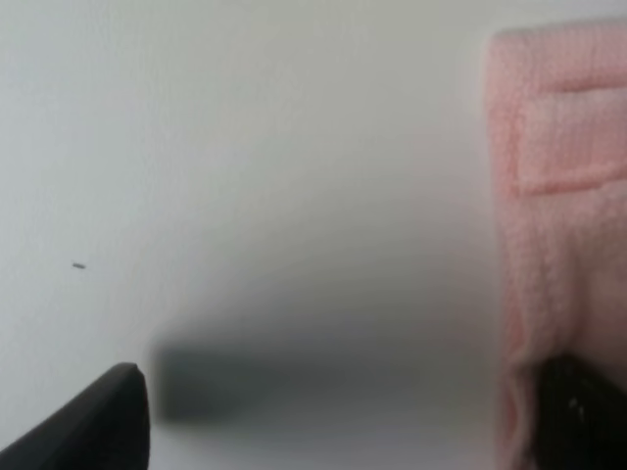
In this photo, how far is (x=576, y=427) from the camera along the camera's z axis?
0.10m

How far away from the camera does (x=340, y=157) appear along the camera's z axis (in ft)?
0.36

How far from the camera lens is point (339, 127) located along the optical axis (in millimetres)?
110

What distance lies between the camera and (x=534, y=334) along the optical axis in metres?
0.11

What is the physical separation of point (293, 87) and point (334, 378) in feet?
0.19

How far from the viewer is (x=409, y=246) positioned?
11.4 centimetres

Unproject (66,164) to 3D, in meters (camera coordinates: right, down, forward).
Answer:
(-0.046, -0.013, 0.113)

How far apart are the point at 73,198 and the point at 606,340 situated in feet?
0.34

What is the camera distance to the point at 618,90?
0.349 feet

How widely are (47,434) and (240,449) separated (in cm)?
4.9

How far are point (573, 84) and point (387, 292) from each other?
5.0 centimetres

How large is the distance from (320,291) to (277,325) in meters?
0.01

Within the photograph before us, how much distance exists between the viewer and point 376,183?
0.366 ft

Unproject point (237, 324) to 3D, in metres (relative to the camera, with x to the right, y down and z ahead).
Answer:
(-0.015, 0.018, 0.119)

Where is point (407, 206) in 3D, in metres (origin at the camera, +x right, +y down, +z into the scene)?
(0.018, -0.005, 0.112)

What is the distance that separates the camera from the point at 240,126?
0.11 metres

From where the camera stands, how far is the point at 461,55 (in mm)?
107

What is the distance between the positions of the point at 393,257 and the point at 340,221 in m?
0.01
